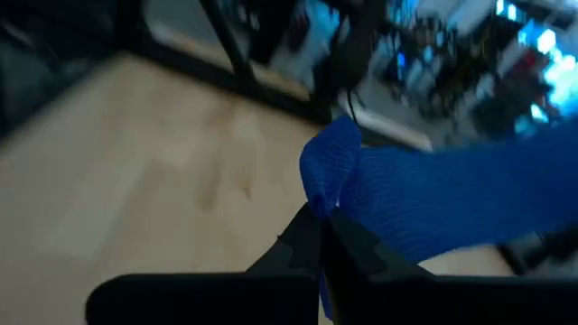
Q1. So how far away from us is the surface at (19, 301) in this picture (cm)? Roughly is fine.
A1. 20

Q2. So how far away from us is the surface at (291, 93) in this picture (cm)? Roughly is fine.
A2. 62

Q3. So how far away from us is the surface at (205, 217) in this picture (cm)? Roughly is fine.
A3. 31

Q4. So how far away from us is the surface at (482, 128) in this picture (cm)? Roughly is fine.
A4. 390

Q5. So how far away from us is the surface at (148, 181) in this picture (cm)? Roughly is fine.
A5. 32

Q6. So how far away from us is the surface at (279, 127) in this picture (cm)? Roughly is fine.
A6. 53

